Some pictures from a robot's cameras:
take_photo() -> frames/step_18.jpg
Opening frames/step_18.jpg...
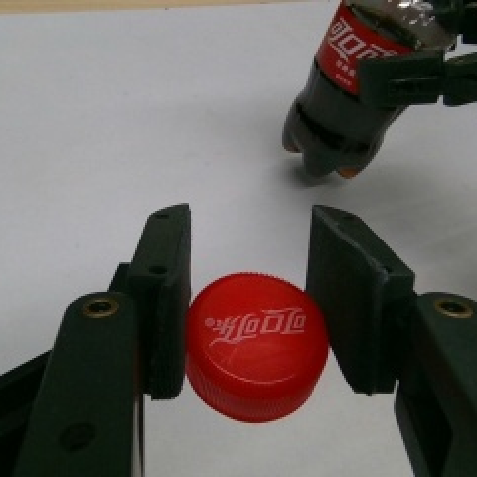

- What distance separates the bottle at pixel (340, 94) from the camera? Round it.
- 0.24 metres
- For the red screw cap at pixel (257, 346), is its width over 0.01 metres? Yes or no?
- yes
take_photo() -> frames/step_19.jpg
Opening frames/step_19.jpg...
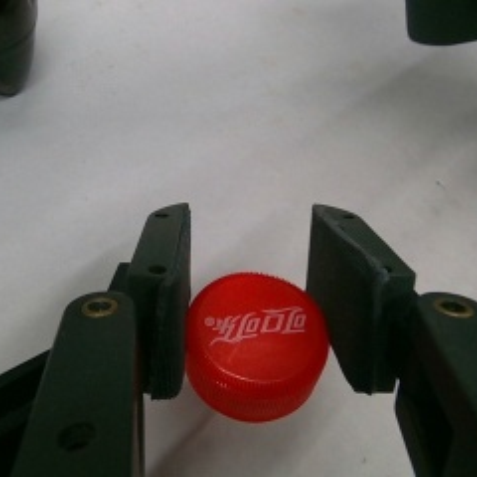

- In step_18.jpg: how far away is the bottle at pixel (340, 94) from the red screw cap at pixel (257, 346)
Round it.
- 0.19 metres
